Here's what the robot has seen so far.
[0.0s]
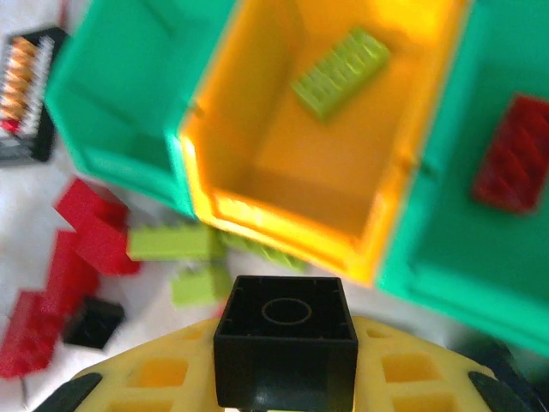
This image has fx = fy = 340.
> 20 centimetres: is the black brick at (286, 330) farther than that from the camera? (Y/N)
N
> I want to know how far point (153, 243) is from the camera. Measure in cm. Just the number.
23.7
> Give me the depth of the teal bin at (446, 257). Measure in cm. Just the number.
20.7
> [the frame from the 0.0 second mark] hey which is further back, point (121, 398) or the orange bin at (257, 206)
orange bin at (257, 206)
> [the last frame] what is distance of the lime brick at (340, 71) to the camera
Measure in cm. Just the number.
23.0
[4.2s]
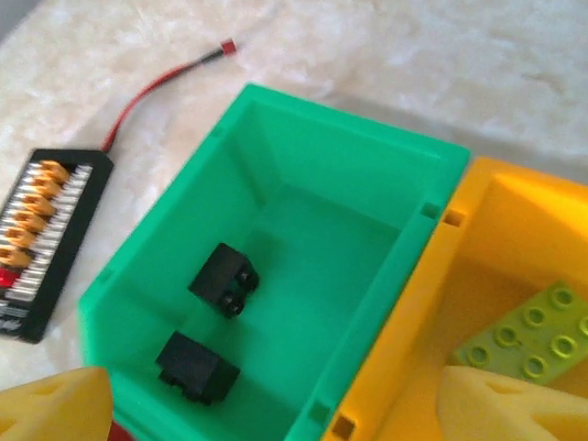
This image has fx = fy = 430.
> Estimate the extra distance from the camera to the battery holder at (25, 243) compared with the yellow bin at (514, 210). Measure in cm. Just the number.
9.8
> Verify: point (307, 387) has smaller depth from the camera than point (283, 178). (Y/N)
Y
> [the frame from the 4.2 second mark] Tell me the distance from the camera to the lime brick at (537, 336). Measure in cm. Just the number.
19.8
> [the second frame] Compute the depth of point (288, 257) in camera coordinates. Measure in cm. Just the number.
26.4
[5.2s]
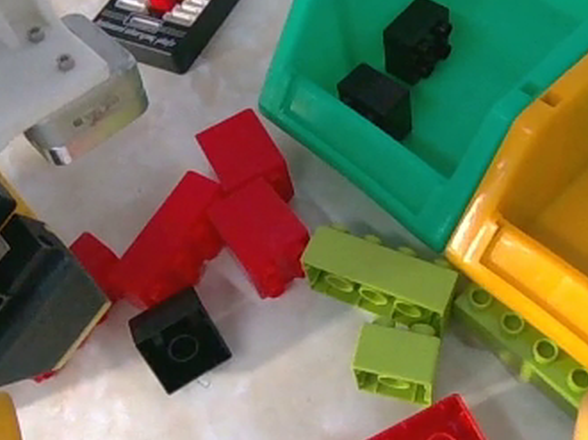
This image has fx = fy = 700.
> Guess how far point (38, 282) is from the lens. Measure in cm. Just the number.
24.3
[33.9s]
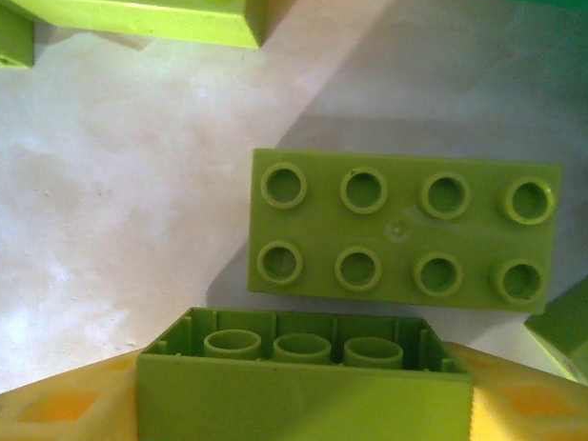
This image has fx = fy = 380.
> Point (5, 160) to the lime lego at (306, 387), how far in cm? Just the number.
10.4
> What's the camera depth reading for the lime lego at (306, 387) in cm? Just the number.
7.1
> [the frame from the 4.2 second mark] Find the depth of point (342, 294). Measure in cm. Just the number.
24.7
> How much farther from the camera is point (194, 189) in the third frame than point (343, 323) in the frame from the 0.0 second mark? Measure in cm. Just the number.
25.0
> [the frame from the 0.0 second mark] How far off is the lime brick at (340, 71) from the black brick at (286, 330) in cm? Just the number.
19.8
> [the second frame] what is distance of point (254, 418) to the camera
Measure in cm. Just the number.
22.3
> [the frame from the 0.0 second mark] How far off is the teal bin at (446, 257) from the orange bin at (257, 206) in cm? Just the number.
12.0
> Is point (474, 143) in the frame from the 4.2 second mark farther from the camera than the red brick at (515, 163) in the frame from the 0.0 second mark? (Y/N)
Y
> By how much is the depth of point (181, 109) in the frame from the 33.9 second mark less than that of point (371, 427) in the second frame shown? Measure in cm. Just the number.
5.3
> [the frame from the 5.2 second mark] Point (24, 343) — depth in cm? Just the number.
24.9
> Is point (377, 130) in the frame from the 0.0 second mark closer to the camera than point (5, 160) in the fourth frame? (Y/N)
N
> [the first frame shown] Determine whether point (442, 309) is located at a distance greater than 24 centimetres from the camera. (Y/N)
N
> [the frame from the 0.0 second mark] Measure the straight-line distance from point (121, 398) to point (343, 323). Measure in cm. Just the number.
4.8
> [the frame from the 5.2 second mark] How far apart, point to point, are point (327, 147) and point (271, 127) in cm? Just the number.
6.0
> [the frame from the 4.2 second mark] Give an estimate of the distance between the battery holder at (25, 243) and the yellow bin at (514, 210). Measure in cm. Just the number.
29.5
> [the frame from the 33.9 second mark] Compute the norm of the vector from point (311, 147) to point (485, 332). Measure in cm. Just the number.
6.6
